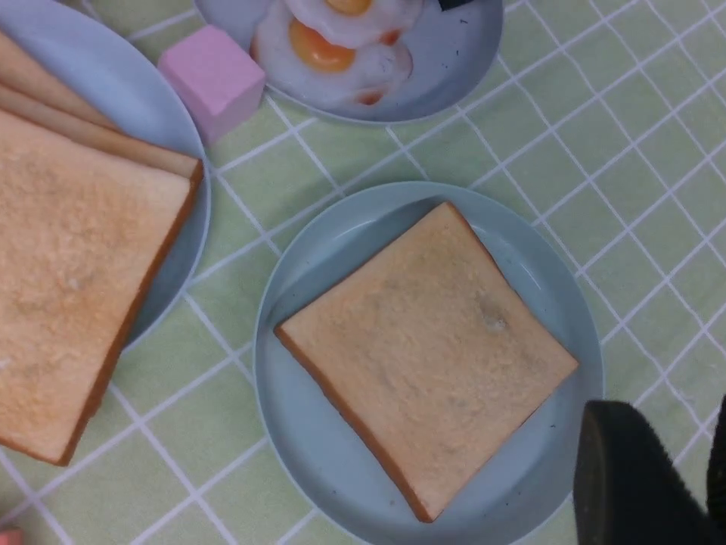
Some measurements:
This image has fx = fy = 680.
Relative to the camera, the spot at pixel (x=383, y=268) sits at a depth of 339 mm.
Going straight from the spot at pixel (x=516, y=331) to the spot at pixel (x=643, y=306) covers 105 mm.
Comparing how far the spot at pixel (x=643, y=306) and the spot at pixel (x=230, y=463) are from the camera, the farther is the spot at pixel (x=643, y=306).
Judging by eye, the spot at pixel (x=214, y=265) is 334 mm from the camera.
The Euclidean distance from the spot at pixel (x=214, y=265) to the spot at pixel (x=400, y=91) measures 148 mm.
